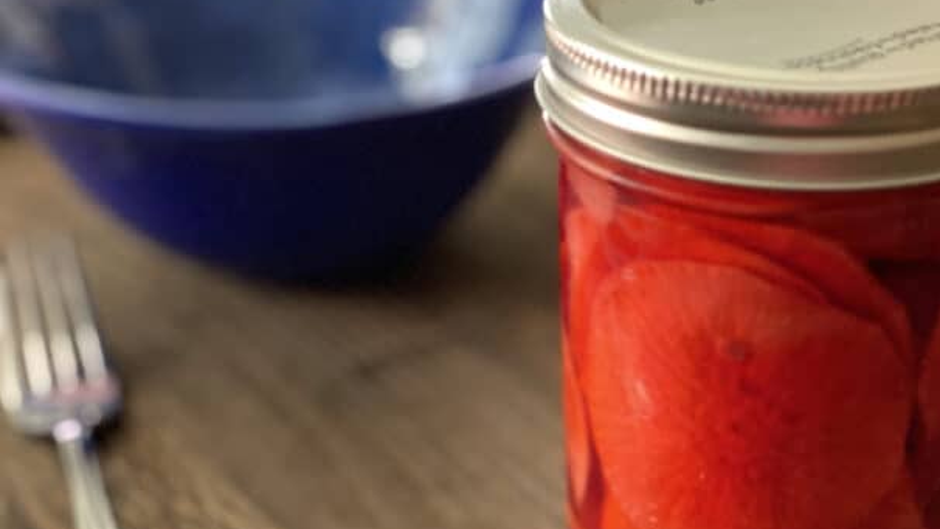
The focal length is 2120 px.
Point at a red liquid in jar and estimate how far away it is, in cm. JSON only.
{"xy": [773, 407], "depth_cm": 35.6}
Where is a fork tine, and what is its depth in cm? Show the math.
Location: (28, 321)
Edges: (16, 244), (42, 394)
Size in pixels = √((42 − 16)² + (394 − 244)²) = 152 px
Actual size ≈ 3.6 cm
Distance from the camera = focal length × actual size ÷ size in pixels = 2120 × 3.6 ÷ 152 = 50.2 cm
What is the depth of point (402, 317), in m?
0.516
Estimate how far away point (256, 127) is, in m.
0.465
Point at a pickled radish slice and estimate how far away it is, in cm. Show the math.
Location: (740, 413)
Edges: (594, 320), (874, 500)
Size in pixels = √((874 − 594)² + (500 − 320)²) = 333 px
Actual size ≈ 5.7 cm
Distance from the camera = focal length × actual size ÷ size in pixels = 2120 × 5.7 ÷ 333 = 36.3 cm
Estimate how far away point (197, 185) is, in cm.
48.6
